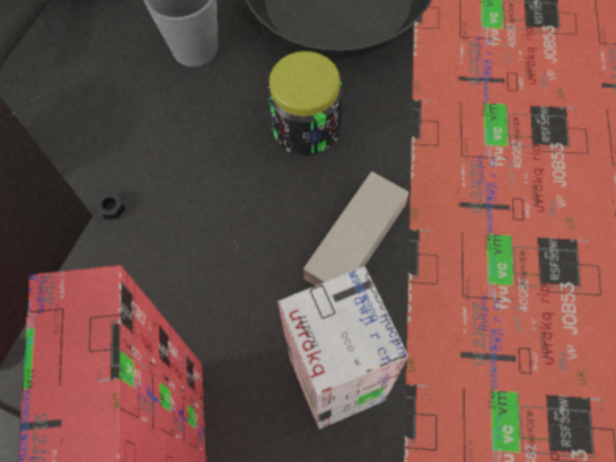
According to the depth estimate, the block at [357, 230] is 681 mm from the camera.
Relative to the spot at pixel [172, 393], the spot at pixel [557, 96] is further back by 1294 mm.
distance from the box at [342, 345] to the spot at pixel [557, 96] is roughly 1554 mm
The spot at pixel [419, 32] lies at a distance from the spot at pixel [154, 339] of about 1628 mm.
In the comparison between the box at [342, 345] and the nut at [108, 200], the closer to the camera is the box.
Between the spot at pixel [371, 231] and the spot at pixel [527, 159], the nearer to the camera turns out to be the spot at pixel [371, 231].
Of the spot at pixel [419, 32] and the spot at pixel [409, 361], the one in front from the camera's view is the spot at pixel [409, 361].
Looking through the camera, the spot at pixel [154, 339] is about 466 mm away.
